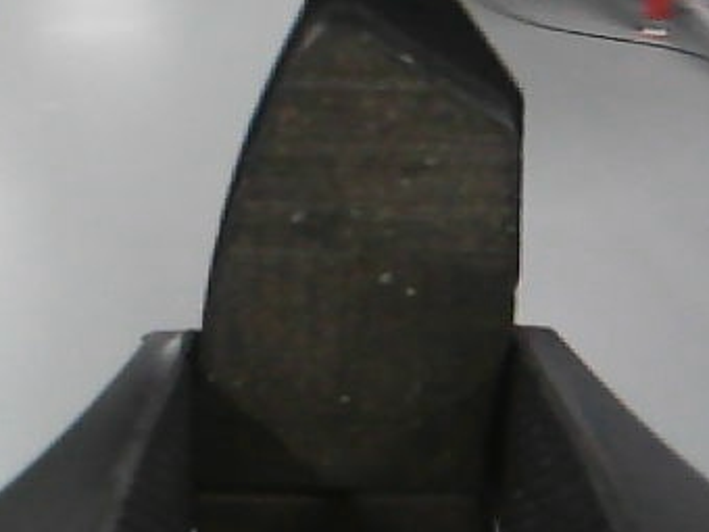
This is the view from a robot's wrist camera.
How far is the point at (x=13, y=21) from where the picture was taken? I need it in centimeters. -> Somewhere near 290.6 centimeters.
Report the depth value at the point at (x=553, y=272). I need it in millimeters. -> 1656 millimeters.
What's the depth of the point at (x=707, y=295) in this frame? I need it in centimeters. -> About 157.8 centimeters from the camera.
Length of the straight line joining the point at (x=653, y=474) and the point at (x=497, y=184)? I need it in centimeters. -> It comes to 3.5 centimeters.
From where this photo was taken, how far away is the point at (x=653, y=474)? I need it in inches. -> Its depth is about 3.5 inches.
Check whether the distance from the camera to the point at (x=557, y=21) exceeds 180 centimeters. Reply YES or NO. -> YES
